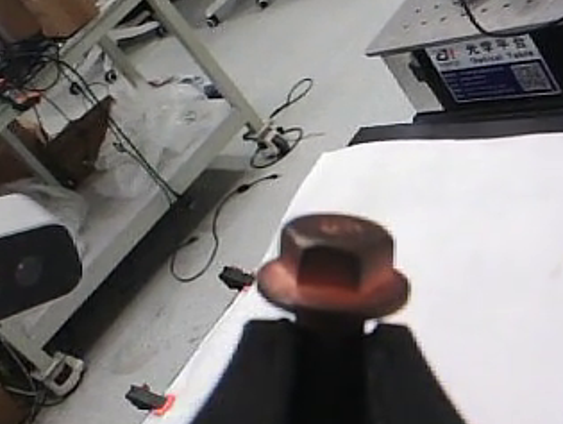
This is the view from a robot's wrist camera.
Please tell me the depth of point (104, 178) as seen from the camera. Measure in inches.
101.1 in, roughly.
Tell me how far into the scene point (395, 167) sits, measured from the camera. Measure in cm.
It's roughly 74.1 cm from the lens.
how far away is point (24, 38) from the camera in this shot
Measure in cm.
Maybe 231.8 cm.
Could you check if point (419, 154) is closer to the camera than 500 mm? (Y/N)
N.
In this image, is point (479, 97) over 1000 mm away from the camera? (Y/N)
N.
